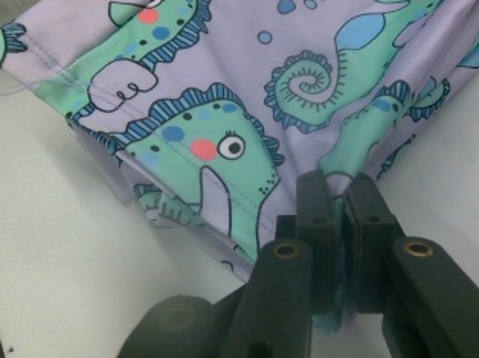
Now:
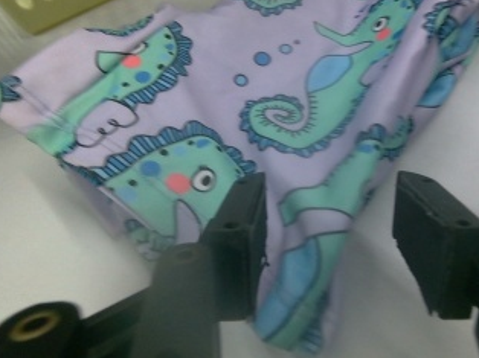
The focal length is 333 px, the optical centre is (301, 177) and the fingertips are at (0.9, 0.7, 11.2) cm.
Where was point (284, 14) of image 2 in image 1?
out of view
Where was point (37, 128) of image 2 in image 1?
[46, 84]
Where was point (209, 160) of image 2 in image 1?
[237, 126]
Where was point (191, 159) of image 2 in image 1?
[217, 124]
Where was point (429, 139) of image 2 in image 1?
[465, 100]
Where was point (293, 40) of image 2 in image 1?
out of view
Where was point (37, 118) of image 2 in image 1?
[45, 73]
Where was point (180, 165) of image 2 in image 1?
[205, 130]
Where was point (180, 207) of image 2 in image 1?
[207, 175]
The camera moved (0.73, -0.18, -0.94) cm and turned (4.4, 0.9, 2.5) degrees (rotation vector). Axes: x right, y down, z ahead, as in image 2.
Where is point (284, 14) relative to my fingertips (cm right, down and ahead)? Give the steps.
Same point in image 1: out of view, so can't triangulate
Estimated depth ≈ 19.8 cm
Right of the camera = (x - centre x) · depth / focal length = (284 - 301) · 19.8 / 333 = -1.0 cm
Down from the camera = (y - centre y) · depth / focal length = (14 - 177) · 19.8 / 333 = -9.7 cm
From the fingertips = (right, down, depth) - fingertips = (-1.0, -9.7, 19.8) - (0.9, 0.7, 11.2) = (-1.9, -10.4, 8.6) cm
Would closing now pinch that exact spot? no
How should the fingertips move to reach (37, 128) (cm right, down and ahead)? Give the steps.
Same point in image 1: (46, 84)
Lens distortion: small
Corrected for the turn = (46, 84) rotated by (-4.4, -0.9, -2.5) degrees = (39, 121)
Disparity in y = 121 - 128 = -7 px, too small to triangulate
Estimated depth ≈ 12.8 cm
Right of the camera ≈ -10.3 cm
Down from the camera ≈ -1.9 cm
From the fingertips = (right, down, depth) - fingertips = (-10.3, -1.9, 12.8) - (0.9, 0.7, 11.2) = (-11.2, -2.6, 1.6) cm
Would closing now pinch that exact spot? no
